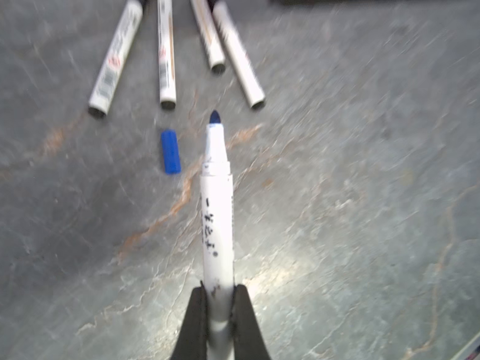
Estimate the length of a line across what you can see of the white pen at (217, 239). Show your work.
Actual span ≈ 1.2 cm
Edge pixels: (202, 240), (232, 239)
Span in the image = √((232 − 202)² + (240 − 239)²) = 30 px
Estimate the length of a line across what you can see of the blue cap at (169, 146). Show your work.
Actual span ≈ 3.6 cm
Edge pixels: (167, 129), (173, 173)
Span in the image = √((173 − 167)² + (173 − 129)²) = 44 px
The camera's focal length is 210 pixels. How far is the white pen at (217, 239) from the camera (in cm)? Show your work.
Depth = focal length × actual span ÷ span in the image = 210 × 1.2 ÷ 30 = 8.4 cm
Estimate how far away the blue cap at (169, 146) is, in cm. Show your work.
Depth = focal length × actual span ÷ span in the image = 210 × 3.6 ÷ 44 = 17.2 cm
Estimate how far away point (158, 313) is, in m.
0.171
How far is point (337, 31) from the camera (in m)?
0.248
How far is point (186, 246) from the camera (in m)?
0.182
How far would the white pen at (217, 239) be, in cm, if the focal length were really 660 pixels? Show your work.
Depth = focal length × actual span ÷ span in the image = 660 × 1.2 ÷ 30 = 26.4 cm
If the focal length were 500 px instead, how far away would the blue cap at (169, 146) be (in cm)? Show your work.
Depth = focal length × actual span ÷ span in the image = 500 × 3.6 ÷ 44 = 40.9 cm
